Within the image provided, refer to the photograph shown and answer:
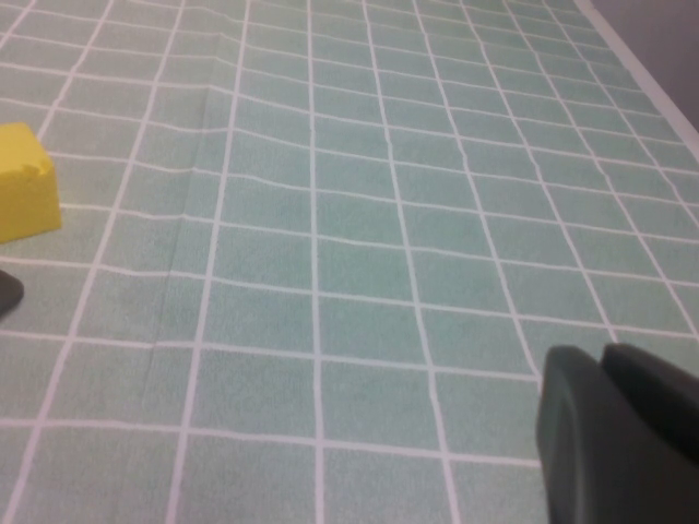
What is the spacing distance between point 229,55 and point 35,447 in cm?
33.7

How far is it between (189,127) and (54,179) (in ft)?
0.40

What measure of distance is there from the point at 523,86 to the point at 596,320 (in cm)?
27.2

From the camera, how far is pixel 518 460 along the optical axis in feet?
0.90

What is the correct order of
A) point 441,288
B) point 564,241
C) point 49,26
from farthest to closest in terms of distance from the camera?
point 49,26
point 564,241
point 441,288

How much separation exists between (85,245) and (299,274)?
10.2 cm

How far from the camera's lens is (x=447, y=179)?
42.5 centimetres

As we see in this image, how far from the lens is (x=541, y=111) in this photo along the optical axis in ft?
1.73

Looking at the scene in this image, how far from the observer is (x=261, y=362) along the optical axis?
0.28m

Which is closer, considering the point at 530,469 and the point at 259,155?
the point at 530,469

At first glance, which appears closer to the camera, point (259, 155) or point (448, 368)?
point (448, 368)

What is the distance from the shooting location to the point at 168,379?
0.27 metres

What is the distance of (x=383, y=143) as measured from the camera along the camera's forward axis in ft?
1.45

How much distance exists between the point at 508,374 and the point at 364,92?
10.41 inches

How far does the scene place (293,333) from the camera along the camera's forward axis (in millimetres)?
301

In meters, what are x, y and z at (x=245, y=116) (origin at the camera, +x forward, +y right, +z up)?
(0.430, -0.066, 0.104)

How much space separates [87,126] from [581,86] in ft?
1.34

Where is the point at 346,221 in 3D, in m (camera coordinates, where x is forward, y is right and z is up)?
(0.371, 0.000, 0.031)

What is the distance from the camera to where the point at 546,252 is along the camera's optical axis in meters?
0.39

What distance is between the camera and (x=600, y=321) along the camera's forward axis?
0.35 meters

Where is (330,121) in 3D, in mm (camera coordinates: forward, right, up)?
(449, -11, 105)

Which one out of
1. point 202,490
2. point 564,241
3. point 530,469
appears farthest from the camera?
point 564,241

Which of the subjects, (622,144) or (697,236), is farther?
(622,144)
